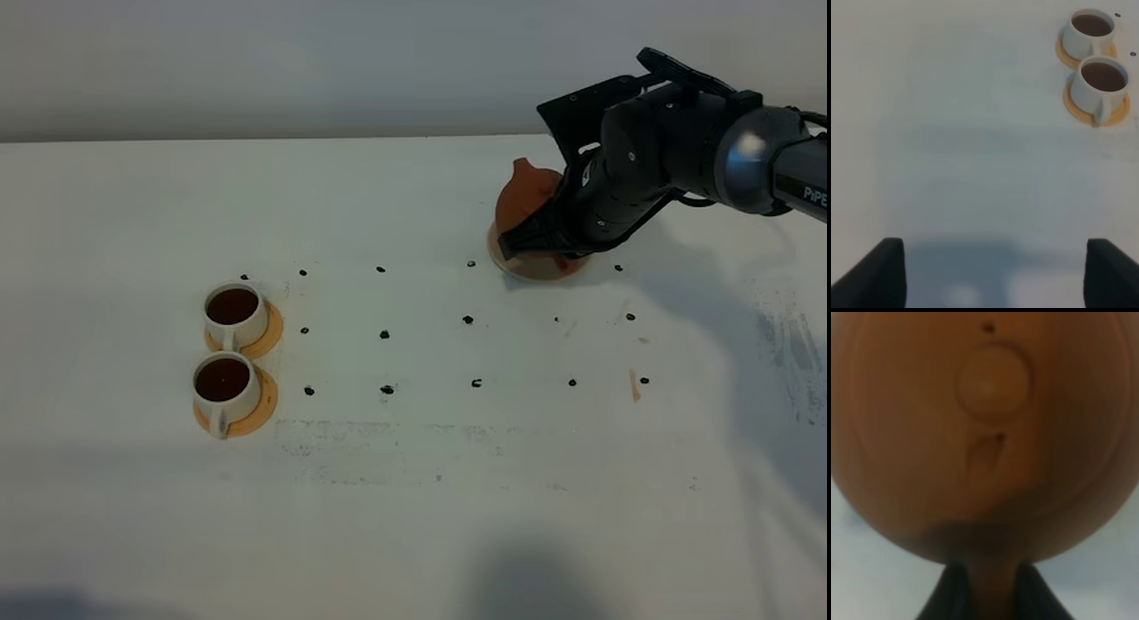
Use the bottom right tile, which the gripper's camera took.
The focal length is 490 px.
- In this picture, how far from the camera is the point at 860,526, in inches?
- around 7.1 in
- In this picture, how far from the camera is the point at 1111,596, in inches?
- around 7.5 in
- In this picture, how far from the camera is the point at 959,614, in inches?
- around 3.7 in
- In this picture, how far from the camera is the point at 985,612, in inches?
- around 4.1 in
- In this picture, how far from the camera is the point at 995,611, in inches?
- around 4.1 in
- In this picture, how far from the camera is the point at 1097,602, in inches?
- around 7.5 in
